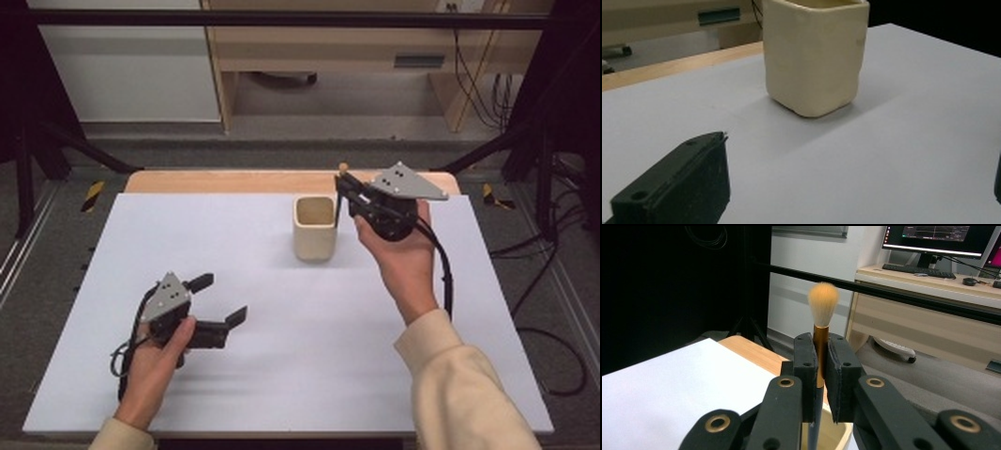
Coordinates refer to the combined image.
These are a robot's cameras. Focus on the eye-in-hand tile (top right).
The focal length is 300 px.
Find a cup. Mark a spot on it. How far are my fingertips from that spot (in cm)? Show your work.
Where the fingertips would meet: at (855, 146), depth ≈ 11.4 cm
Cup: at (814, 50), depth ≈ 25.5 cm
Forward = object depth - fingertip depth = 25.5 - 11.4 = 14.1 cm
Right of the fingertips ≈ -2.2 cm
Down from the fingertips ≈ -7.3 cm
Total distance = sqrt(forward^2 + right^2 + down^2) = sqrt(14.1^2 + (-2.2)^2 + (-7.3)^2) = 16.0 cm
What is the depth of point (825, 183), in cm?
23.0
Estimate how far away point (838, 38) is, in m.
0.260
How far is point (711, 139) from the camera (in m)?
0.086
